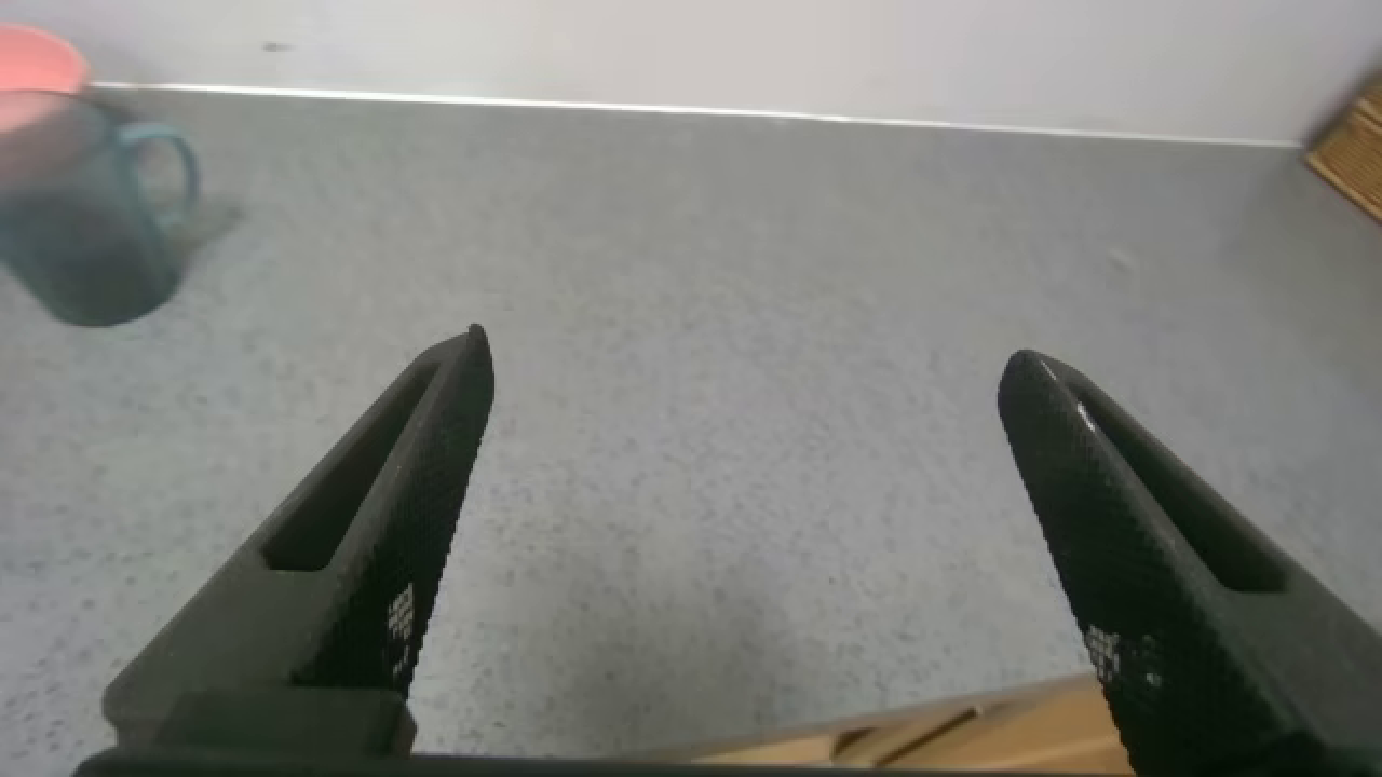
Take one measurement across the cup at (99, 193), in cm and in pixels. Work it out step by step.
True size ~ 12.3 cm
Endpoints: (99, 108), (99, 324)
Size in the image = 324 - 108 = 216 px
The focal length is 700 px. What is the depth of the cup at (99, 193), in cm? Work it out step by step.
Distance = focal length * true size / size in the image = 700 * 12.3 / 216 = 39.9 cm
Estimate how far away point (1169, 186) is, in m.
0.749
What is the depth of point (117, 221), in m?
0.386
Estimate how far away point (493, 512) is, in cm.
38.5
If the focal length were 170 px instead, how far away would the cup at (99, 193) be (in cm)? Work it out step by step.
Distance = focal length * true size / size in the image = 170 * 12.3 / 216 = 9.7 cm
